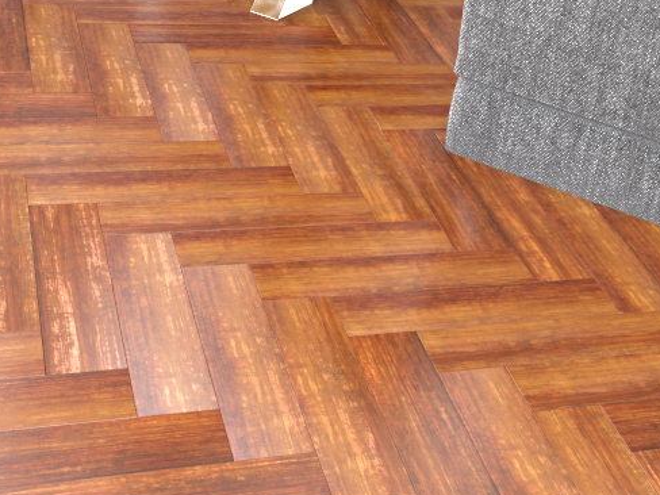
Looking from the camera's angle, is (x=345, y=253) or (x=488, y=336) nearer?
(x=488, y=336)

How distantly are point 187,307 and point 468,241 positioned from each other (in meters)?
0.65

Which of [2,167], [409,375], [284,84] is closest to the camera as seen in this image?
[409,375]

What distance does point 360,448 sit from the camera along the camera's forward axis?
1.98 metres

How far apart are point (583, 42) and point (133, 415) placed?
4.31 ft

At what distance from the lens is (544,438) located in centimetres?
204

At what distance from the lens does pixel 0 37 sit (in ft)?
10.7

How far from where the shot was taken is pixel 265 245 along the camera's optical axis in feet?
8.22

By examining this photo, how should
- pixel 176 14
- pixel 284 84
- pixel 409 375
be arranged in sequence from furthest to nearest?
pixel 176 14, pixel 284 84, pixel 409 375

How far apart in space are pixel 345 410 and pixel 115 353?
1.38 ft

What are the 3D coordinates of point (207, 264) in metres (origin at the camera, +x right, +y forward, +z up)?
(-0.24, 2.43, -0.03)

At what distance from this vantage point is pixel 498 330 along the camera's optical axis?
2309mm

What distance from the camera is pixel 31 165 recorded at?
8.87 feet

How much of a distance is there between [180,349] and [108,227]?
17.2 inches

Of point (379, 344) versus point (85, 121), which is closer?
point (379, 344)

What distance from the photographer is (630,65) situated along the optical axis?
2.61 metres

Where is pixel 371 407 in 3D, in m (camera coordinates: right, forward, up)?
(0.07, 2.08, -0.28)

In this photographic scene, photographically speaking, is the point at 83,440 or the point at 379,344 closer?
the point at 83,440

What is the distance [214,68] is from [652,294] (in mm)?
1366

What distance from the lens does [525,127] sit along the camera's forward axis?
2.81m

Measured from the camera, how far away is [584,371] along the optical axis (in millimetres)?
2214

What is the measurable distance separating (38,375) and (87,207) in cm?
57

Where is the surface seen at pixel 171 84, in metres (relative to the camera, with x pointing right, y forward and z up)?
(-0.40, 3.13, 0.41)
